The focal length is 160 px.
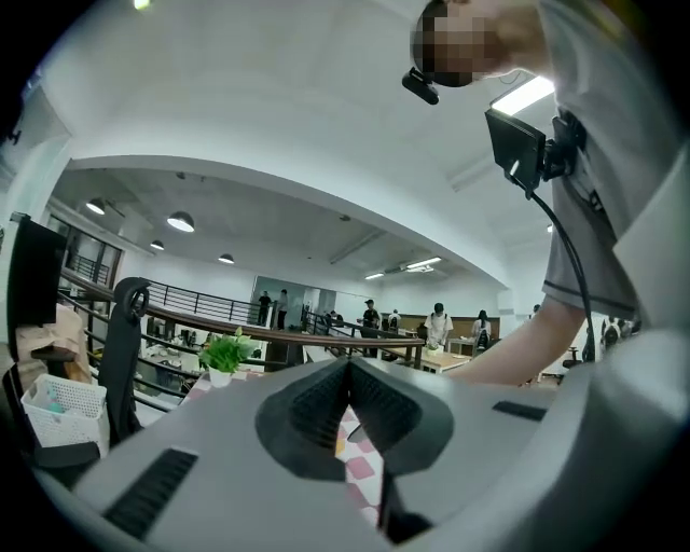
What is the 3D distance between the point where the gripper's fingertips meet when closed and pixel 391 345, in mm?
1501

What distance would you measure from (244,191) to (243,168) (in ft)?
9.566

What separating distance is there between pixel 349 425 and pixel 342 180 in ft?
5.600

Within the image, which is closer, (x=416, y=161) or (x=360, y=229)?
(x=416, y=161)

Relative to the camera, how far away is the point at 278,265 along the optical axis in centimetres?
564.5

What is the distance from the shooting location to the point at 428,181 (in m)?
2.009

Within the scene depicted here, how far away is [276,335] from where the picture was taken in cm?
103.3

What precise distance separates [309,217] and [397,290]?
4.382 metres

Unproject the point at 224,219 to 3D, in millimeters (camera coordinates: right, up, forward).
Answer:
(-3816, 1817, 4307)

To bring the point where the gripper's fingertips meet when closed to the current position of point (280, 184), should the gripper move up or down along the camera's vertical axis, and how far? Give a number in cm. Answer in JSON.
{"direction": "up", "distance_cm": 82.0}

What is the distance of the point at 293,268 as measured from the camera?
229.67 inches

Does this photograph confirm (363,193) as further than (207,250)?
No

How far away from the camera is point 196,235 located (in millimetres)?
4650

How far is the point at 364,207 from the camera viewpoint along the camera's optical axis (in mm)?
1410

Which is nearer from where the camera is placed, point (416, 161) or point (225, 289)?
point (416, 161)

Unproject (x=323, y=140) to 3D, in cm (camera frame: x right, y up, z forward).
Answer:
(-22.2, 141.1, 138.9)

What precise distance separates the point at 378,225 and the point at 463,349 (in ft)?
15.437

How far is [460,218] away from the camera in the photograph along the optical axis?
7.353 feet

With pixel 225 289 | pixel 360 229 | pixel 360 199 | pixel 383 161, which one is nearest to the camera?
pixel 360 199

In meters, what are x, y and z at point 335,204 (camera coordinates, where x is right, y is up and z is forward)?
(-0.087, 0.657, 1.399)

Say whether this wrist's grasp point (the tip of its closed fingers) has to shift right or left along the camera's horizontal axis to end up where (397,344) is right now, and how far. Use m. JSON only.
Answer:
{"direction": "right", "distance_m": 0.488}

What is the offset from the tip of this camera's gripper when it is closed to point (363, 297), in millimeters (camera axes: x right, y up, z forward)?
(736, -771, 6377)

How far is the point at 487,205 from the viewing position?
8.116 feet

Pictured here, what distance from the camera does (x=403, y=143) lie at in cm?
190.5

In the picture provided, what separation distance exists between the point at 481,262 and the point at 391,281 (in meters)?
4.457

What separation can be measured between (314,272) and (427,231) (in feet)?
15.972

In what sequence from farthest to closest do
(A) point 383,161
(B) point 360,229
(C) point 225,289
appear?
(C) point 225,289, (B) point 360,229, (A) point 383,161
